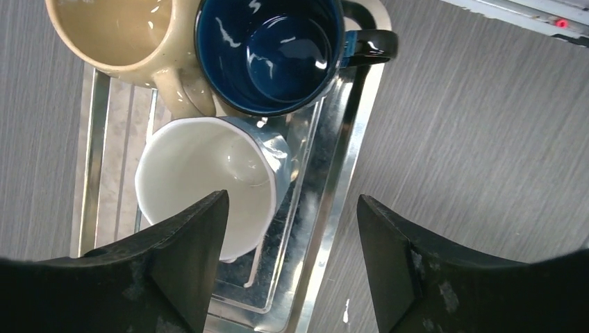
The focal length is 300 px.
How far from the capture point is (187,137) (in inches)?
7.05

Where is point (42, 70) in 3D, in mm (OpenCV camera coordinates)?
(-250, -96, 293)

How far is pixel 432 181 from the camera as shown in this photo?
0.258 meters

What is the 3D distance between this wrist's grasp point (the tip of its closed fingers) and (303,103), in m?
0.060

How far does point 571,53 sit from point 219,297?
0.372 meters

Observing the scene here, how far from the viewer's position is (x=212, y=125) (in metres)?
0.170

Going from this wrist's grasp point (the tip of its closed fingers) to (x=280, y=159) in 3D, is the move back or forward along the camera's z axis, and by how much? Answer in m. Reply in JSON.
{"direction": "forward", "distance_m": 0.031}

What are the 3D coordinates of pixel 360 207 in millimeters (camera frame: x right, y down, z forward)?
(30, 19, 142)

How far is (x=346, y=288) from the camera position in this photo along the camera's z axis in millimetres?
288

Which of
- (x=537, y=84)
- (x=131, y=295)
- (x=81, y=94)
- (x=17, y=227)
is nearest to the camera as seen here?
(x=131, y=295)

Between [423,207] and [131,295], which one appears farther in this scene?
[423,207]

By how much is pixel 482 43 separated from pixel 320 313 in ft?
0.915

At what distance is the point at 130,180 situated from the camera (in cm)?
29.9

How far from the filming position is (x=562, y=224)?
0.249m

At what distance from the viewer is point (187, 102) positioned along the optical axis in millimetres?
199

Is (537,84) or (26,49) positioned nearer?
(537,84)

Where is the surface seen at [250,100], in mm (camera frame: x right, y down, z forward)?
(-32, -47, 208)

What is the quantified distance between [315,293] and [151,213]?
18.2cm

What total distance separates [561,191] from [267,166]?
0.251 m

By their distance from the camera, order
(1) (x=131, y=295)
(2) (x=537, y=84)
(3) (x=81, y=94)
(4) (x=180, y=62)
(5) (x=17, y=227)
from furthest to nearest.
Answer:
(5) (x=17, y=227), (3) (x=81, y=94), (2) (x=537, y=84), (4) (x=180, y=62), (1) (x=131, y=295)

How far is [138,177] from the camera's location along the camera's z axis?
6.54 inches

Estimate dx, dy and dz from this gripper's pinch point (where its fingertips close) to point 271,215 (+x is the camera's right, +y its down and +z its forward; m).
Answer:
(-0.010, 0.009, 0.011)

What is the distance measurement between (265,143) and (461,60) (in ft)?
0.583

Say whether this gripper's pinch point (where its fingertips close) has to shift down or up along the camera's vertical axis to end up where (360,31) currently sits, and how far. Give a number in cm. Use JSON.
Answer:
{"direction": "up", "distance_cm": 9.4}

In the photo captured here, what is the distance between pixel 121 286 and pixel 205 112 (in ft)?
0.557

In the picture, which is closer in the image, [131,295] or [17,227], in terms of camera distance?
[131,295]

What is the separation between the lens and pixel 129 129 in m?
0.288
